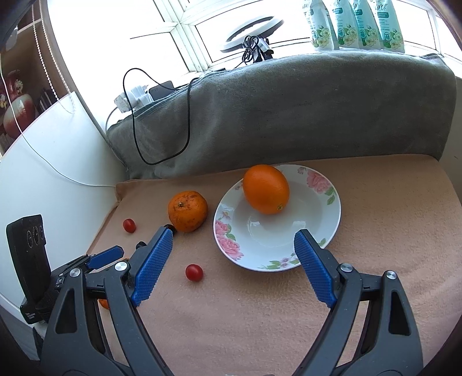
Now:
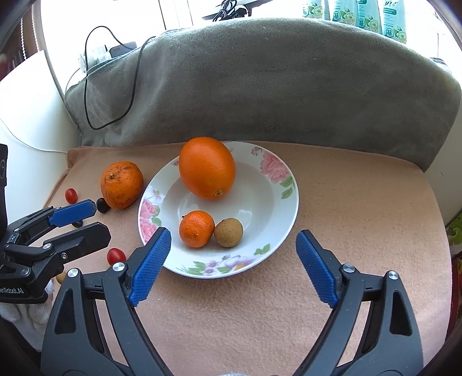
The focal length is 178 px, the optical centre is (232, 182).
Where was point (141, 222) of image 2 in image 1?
[218, 238]
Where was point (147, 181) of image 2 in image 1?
[214, 205]
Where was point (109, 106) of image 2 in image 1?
[161, 143]
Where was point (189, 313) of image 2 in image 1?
[267, 304]
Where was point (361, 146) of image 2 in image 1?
[381, 151]
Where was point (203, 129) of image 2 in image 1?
[254, 157]
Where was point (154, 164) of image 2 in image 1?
[213, 190]
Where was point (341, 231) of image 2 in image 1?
[374, 223]
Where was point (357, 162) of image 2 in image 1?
[380, 165]
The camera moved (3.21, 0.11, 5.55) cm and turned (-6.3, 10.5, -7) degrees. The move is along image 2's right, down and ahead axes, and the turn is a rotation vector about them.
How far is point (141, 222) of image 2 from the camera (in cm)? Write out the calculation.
Same point in image 1: (218, 238)
Lens distortion: too large to triangulate
Estimated depth: about 17.5 cm
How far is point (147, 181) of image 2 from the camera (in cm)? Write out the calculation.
Same point in image 1: (214, 205)
Lens distortion: too large to triangulate
Estimated depth: about 25.8 cm
